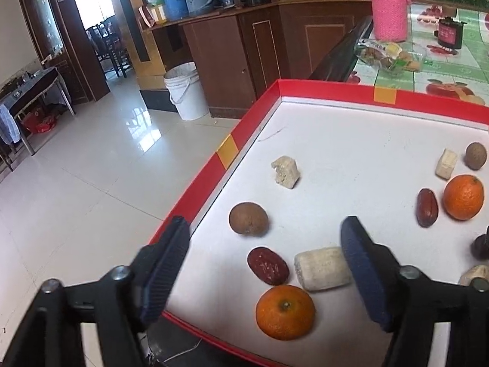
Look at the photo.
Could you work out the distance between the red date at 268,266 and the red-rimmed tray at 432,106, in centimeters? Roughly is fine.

23 cm

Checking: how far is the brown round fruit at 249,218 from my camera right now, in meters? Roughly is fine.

0.17 m

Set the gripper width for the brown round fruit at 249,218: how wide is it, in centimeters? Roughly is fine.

3 cm

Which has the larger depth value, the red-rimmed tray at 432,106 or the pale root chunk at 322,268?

the red-rimmed tray

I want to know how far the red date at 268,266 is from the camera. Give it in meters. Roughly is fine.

0.14 m

